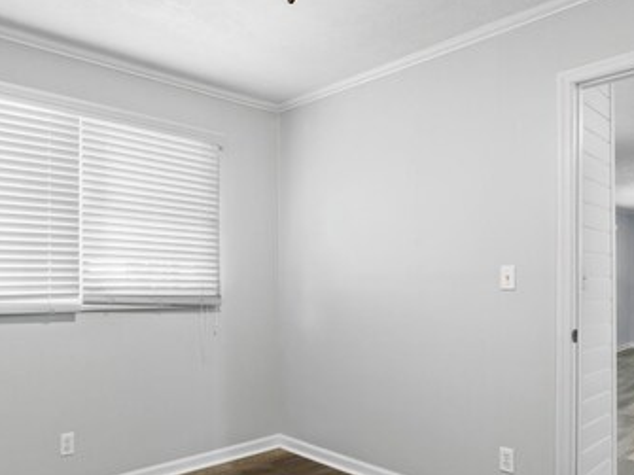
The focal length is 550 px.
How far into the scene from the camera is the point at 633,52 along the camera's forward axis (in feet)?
8.12

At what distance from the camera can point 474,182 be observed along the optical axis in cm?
301

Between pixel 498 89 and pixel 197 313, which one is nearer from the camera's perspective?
pixel 498 89

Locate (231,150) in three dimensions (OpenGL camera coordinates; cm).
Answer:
(-60, 60, -388)

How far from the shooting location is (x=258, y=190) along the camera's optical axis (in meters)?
4.02

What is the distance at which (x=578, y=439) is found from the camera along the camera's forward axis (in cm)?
259

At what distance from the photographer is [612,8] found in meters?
2.56

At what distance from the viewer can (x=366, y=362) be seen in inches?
138

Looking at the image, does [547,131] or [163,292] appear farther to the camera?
[163,292]

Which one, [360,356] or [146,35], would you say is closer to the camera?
[146,35]

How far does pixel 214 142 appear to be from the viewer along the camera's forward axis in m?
3.76

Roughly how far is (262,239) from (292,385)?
43.2 inches

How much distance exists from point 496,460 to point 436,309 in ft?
2.80

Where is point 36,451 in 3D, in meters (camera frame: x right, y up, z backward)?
(-1.51, -1.16, -2.82)

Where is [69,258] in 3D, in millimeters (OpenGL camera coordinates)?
(-1403, -123, -3037)

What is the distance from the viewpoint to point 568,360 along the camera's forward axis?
2593 mm

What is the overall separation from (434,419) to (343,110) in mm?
2051

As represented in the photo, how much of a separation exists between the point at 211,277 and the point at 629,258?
9.38m

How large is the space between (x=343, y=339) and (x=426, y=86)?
1666 mm

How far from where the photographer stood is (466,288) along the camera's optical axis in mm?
2998

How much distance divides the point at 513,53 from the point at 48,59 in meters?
2.49
